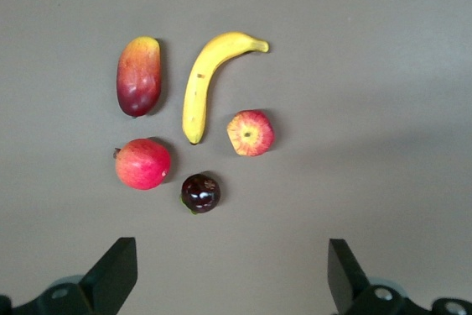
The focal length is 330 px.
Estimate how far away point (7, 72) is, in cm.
53.8
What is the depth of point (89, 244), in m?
0.560
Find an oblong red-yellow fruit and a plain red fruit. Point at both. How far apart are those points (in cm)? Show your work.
Oblong red-yellow fruit: pixel (138, 65), depth ~ 47.1 cm
Plain red fruit: pixel (142, 161), depth ~ 47.2 cm
Offset in the image plane ~ 13.9 cm
Depth offset = 47.2 - 47.1 = 0.1 cm
Total distance = sqrt(offset in the image plane**2 + depth offset**2) = sqrt(13.9**2 + 0.1**2) = 13.9 cm
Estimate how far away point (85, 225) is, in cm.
55.7
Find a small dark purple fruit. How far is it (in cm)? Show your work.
Location: (200, 191)
Edge pixels: (186, 179), (214, 207)
Size in the image = sqrt((214 - 186)**2 + (207 - 179)**2) = 40 px
Physical size ~ 6.0 cm
Distance from the camera = focal length * physical size / size in the image = 330 * 6.0 / 40 = 49.5 cm
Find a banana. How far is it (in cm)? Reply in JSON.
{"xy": [228, 44], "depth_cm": 47.6}
